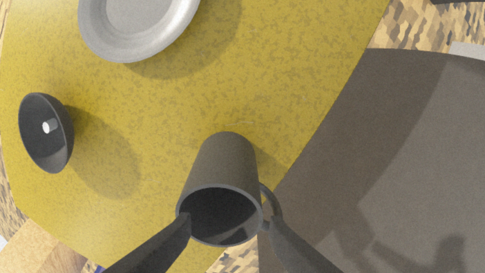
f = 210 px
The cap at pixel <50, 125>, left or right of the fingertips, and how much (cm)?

From here, 25.9 centimeters to the left.

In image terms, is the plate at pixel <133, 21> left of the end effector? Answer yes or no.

yes

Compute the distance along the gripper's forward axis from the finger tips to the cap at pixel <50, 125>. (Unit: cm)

7.2 centimeters more.

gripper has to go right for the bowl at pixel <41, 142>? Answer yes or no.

no

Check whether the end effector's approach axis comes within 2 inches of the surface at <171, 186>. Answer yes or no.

no

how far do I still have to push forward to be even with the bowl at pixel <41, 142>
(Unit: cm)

Close to 8.3 centimeters.

